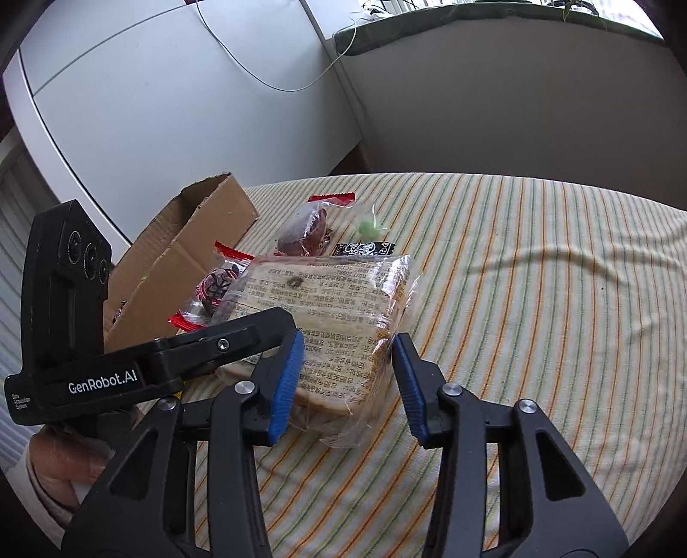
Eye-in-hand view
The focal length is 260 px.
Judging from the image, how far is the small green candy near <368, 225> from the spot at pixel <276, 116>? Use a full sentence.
The estimated distance from the spot at pixel <276, 116> to the small green candy near <368, 225> is 414 millimetres.
